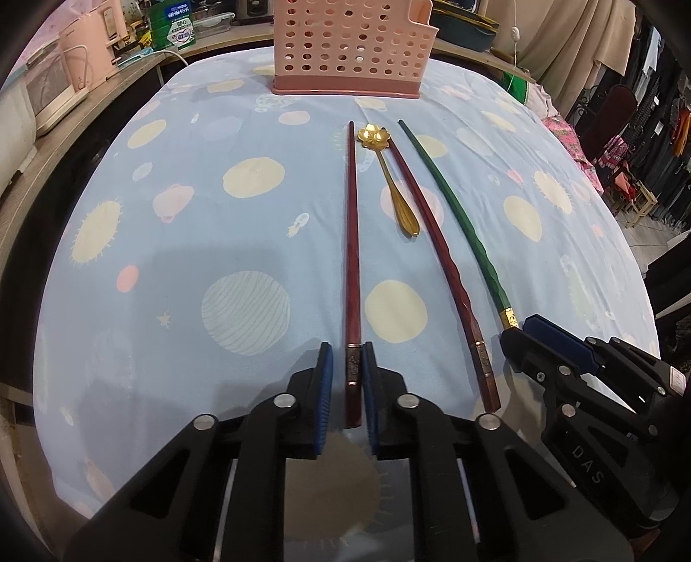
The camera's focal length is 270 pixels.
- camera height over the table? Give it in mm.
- 129 millimeters
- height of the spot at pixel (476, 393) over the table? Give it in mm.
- 0 millimeters
